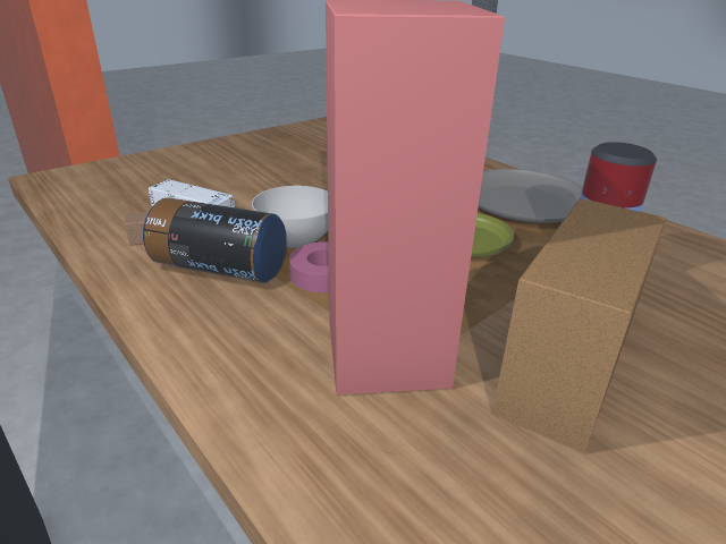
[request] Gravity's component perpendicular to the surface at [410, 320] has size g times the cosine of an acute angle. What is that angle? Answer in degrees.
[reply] 90
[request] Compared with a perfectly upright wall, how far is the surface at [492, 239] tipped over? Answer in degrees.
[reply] 88
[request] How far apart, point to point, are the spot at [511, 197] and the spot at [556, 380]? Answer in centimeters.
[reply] 41
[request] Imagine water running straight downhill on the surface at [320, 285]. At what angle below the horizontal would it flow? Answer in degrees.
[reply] 90
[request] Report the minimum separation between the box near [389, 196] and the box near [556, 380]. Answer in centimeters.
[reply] 3
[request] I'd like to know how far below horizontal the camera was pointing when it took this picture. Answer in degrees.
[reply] 31
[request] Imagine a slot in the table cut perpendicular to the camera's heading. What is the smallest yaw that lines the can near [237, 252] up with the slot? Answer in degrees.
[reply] 17
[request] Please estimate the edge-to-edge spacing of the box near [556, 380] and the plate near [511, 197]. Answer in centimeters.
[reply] 16
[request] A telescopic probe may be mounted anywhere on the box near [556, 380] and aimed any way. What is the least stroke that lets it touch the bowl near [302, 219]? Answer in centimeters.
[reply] 23
